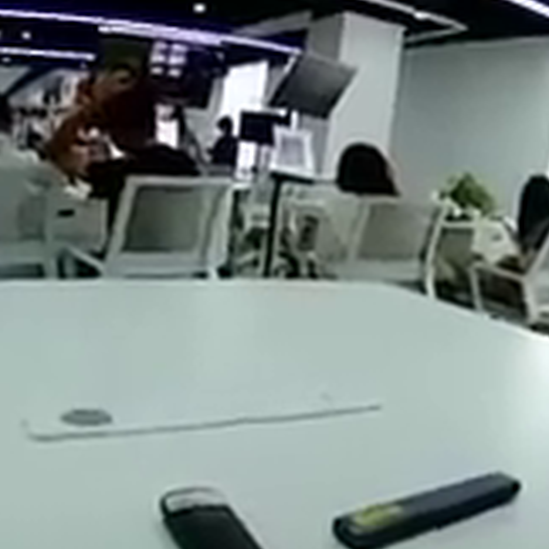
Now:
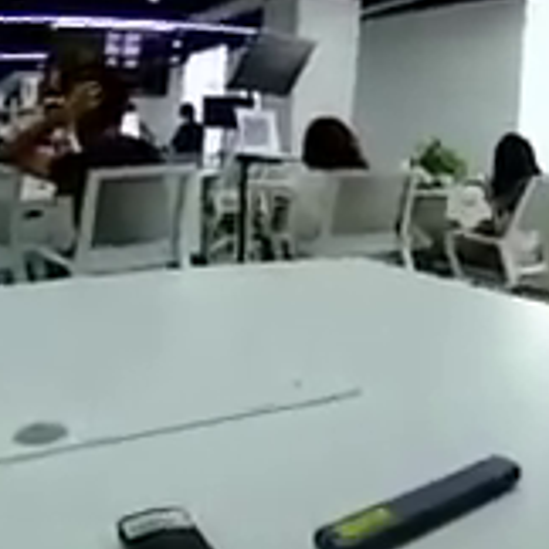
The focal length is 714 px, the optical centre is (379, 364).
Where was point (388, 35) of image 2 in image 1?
[428, 65]
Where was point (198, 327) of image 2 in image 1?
[224, 335]
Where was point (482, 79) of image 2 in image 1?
[519, 116]
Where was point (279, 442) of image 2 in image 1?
[305, 443]
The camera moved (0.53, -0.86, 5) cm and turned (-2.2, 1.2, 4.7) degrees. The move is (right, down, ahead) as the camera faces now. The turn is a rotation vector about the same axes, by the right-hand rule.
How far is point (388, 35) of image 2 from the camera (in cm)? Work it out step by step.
Match in image 1: (428, 65)
Lens distortion: too large to triangulate
Depth by eye ≈ 600.7 cm
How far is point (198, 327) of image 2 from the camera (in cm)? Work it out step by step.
Match in image 1: (224, 335)
Lens distortion: small
Corrected for the turn = (224, 335) rotated by (2.2, -1.2, -4.7) degrees = (205, 321)
Shift in x = 205 − 198 = 7 px, too small to triangulate
Depth by eye ≈ 73.2 cm
